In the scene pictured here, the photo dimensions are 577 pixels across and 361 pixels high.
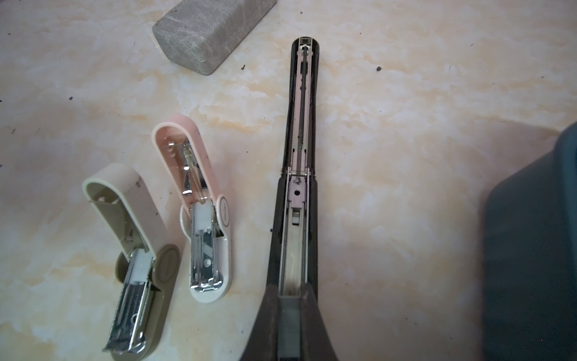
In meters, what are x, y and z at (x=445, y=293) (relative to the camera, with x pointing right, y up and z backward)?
(0.105, -0.070, -0.134)

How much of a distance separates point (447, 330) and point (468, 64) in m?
0.243

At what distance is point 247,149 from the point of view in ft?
0.608

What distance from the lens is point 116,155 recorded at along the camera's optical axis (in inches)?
7.44

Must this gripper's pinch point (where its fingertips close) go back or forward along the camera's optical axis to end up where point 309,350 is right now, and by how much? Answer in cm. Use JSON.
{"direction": "back", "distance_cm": 3.6}

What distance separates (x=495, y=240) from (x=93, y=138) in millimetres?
339

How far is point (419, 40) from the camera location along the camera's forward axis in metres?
0.235

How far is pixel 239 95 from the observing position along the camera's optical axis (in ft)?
0.697

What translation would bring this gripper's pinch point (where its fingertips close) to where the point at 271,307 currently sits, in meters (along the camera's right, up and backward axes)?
(-0.005, 0.006, 0.018)

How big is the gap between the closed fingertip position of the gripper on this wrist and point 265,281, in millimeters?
51

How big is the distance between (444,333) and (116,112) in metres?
0.329

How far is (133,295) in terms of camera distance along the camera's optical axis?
126 mm

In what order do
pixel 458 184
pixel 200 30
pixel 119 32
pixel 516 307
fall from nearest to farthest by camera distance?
pixel 516 307
pixel 458 184
pixel 200 30
pixel 119 32

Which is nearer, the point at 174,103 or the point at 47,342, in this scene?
the point at 47,342

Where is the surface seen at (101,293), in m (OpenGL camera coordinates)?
(-0.132, -0.075, -0.143)

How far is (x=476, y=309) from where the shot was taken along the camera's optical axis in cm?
13.0

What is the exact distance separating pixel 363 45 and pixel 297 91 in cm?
12.7

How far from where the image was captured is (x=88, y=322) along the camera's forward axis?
13.7cm

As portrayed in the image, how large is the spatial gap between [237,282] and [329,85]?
192 mm

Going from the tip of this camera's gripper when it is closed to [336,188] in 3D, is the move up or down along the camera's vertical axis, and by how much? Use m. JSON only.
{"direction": "up", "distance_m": 0.045}

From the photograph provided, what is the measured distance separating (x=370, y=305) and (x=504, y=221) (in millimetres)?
96

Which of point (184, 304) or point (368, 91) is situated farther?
point (368, 91)

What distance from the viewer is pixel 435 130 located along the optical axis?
7.28 inches

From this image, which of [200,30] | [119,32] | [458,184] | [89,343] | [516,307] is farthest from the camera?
[119,32]

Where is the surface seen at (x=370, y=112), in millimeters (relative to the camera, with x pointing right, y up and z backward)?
(81, 61, -195)

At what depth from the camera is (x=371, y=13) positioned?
0.259 meters

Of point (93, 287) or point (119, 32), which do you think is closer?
point (93, 287)
